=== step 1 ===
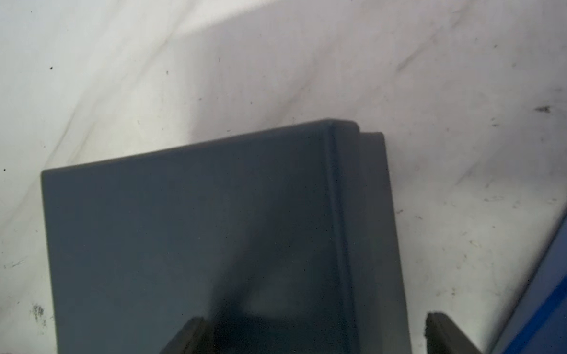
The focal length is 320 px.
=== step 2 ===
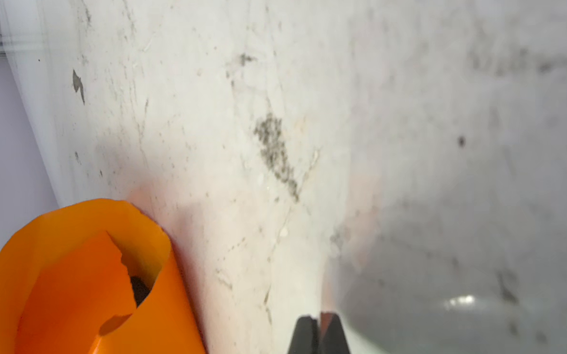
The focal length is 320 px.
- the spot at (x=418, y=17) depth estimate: 57 millimeters
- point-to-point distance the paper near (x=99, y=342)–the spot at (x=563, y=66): 176 millimeters
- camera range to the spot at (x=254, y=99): 105 millimeters
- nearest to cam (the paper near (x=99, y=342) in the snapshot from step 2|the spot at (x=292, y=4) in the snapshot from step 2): The spot at (x=292, y=4) in the snapshot from step 2
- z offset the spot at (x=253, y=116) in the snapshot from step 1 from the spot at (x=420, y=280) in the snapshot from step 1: 37 millimeters
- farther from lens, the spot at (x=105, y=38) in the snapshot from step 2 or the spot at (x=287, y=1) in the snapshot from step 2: The spot at (x=105, y=38) in the snapshot from step 2
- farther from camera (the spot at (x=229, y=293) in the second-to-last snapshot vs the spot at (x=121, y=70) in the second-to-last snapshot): The spot at (x=121, y=70) in the second-to-last snapshot
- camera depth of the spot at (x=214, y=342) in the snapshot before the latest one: 106 millimeters
